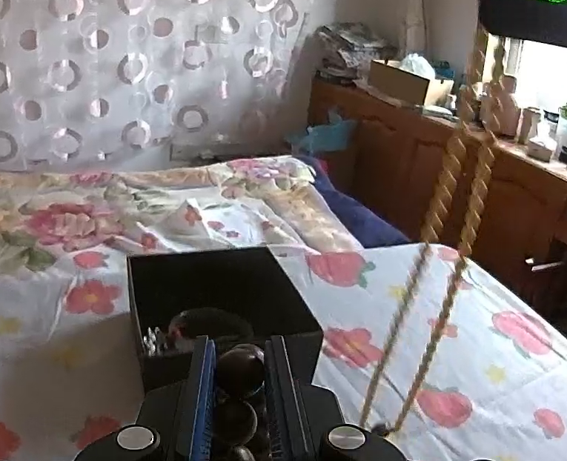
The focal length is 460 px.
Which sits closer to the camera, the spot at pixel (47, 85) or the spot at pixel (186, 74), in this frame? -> The nearer one is the spot at pixel (47, 85).
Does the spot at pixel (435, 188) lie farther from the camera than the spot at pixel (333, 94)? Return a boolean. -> false
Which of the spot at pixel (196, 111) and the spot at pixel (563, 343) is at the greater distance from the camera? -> The more distant is the spot at pixel (196, 111).
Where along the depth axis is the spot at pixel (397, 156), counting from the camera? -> Approximately 1.89 m.
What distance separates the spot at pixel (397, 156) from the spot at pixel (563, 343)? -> It comes to 1.53 m.
